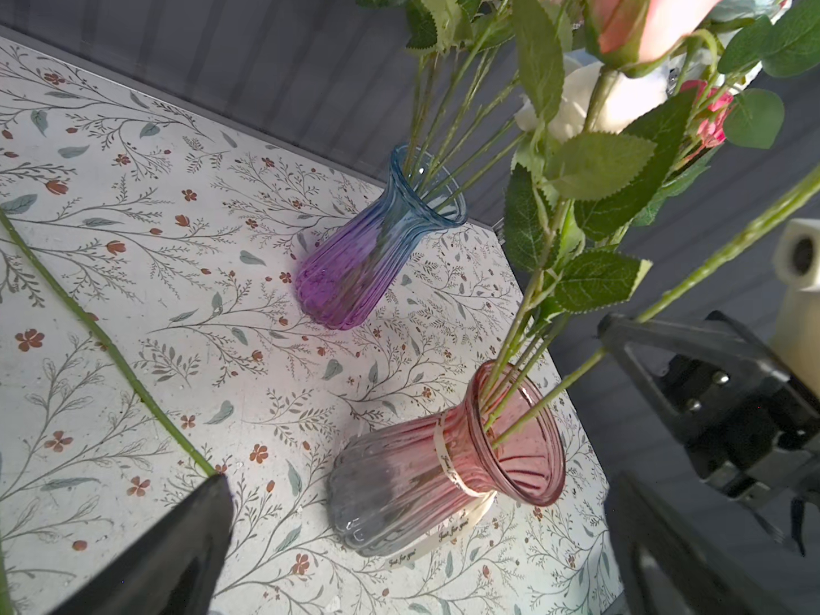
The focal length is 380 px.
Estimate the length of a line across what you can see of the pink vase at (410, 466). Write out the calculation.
Physical size: about 22.2 cm
Edges: (328, 492), (554, 422)
Size in pixels = sqrt((554 - 328)^2 + (492 - 422)^2) = 237 px
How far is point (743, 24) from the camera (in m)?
0.252
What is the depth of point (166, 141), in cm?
47.2
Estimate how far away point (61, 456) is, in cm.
27.2
